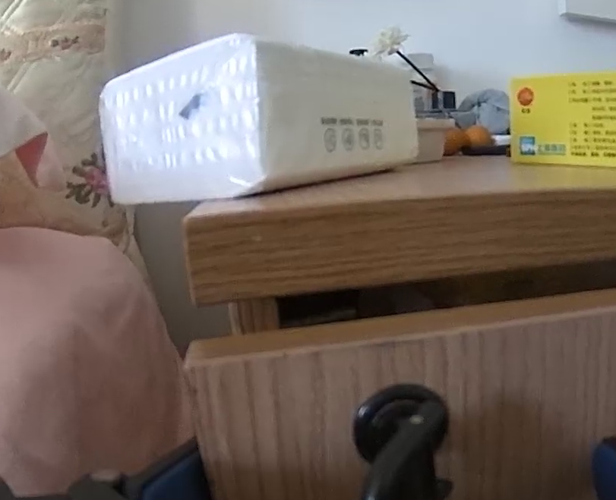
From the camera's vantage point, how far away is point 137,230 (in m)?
0.591

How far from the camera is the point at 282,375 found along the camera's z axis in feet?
0.384

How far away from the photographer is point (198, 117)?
0.205 m

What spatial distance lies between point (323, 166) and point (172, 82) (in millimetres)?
70

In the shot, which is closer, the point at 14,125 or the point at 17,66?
the point at 14,125

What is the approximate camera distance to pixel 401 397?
118 mm

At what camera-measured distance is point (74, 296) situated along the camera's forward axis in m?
0.296

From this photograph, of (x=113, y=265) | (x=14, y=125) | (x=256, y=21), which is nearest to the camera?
(x=14, y=125)

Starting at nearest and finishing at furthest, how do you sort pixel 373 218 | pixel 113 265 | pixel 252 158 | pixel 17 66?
pixel 373 218 < pixel 252 158 < pixel 113 265 < pixel 17 66

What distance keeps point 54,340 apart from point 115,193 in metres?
0.074

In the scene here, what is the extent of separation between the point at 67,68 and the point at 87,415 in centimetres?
32.7

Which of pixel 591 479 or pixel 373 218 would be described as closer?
pixel 591 479

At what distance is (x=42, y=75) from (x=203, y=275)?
0.377m

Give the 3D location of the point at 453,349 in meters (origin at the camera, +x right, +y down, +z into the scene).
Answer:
(0.032, 0.022, 0.119)

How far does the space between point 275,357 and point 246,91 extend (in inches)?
4.34

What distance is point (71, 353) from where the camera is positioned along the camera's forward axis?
253 millimetres

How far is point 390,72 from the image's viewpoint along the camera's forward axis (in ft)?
0.907

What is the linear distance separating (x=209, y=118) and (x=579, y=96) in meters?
0.199

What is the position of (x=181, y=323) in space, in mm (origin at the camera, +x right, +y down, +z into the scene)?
(-138, 77, 598)

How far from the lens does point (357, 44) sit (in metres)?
0.601

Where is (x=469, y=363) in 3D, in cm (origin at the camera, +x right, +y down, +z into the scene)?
(3.6, 2.5, 12.0)

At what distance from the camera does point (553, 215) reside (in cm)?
16.4
